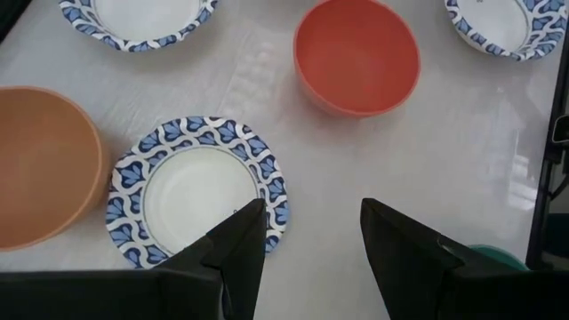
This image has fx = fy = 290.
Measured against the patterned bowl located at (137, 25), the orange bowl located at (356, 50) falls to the right in the image.
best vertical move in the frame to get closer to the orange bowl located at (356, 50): up
